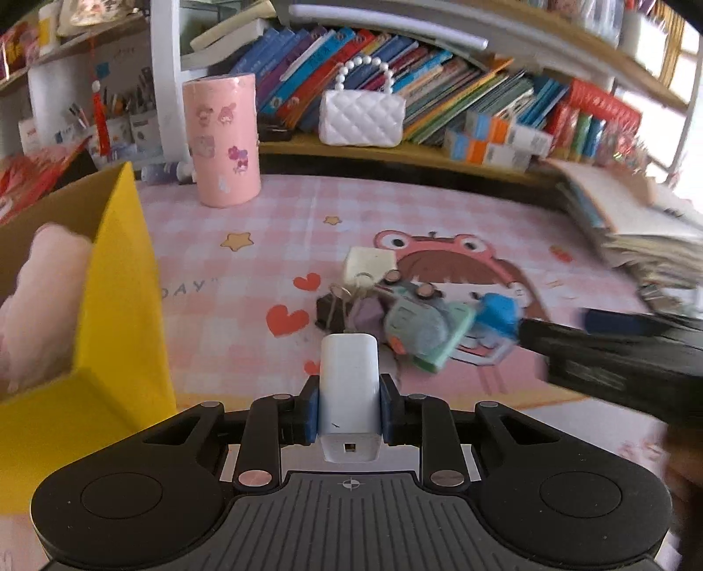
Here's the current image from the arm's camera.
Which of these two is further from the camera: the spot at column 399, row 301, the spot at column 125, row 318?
spot at column 399, row 301

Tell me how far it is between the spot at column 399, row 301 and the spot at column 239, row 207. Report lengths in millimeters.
266

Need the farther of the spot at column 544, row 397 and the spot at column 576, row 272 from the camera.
spot at column 576, row 272

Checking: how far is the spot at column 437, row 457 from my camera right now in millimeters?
67

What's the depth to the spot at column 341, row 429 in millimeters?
111

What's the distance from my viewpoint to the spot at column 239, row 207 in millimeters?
376

